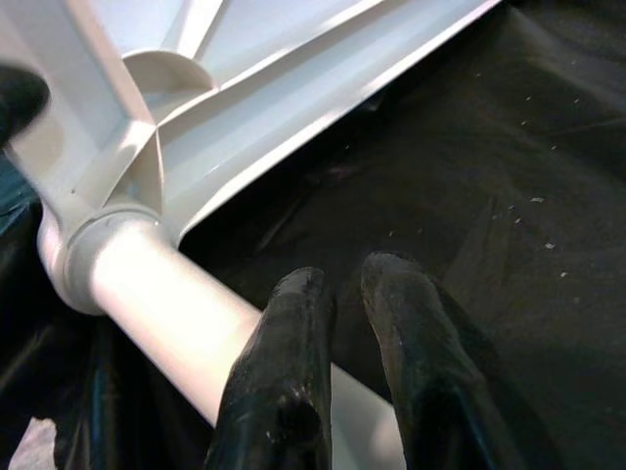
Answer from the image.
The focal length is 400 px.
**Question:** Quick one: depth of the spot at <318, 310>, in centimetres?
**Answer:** 7.6 cm.

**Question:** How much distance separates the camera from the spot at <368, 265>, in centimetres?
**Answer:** 9.0 cm.

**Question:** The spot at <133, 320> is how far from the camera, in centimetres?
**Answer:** 13.2 cm.

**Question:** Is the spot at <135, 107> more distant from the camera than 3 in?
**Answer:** Yes.

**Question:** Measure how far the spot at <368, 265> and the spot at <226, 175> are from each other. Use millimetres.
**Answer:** 114 mm.

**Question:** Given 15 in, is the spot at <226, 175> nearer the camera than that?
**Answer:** Yes.

